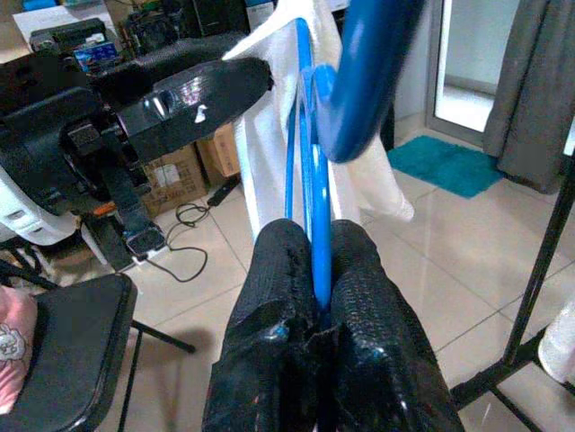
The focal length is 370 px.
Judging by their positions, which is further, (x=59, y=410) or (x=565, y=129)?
(x=565, y=129)

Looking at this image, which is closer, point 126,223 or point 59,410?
point 126,223

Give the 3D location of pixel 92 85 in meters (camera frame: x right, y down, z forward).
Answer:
(-0.076, -0.048, 0.139)

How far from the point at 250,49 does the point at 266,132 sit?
36mm

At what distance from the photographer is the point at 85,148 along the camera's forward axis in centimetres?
13.6

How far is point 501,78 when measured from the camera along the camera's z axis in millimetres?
1151

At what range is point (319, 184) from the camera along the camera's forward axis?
7.1cm

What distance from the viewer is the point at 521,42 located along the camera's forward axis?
1.066m

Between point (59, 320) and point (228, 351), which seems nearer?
point (228, 351)

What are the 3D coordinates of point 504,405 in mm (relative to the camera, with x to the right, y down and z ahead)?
(460, 414, 766)

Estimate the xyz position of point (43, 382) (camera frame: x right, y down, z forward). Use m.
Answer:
(-0.471, 0.331, 0.692)

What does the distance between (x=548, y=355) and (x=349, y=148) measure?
93.6 centimetres

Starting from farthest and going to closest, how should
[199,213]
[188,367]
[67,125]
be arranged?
[199,213] → [188,367] → [67,125]

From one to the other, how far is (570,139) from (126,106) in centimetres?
151.9

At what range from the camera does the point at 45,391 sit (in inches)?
26.70

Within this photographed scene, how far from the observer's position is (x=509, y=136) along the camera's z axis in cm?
120.0

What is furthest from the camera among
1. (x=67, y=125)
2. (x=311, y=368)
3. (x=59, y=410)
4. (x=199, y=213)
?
(x=199, y=213)

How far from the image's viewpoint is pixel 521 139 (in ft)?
3.818

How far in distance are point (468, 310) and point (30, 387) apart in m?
1.003

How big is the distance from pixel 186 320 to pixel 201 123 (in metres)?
1.047

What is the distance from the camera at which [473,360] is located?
0.846 meters

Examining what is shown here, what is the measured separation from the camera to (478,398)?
78.3cm

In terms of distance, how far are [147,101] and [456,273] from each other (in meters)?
1.063
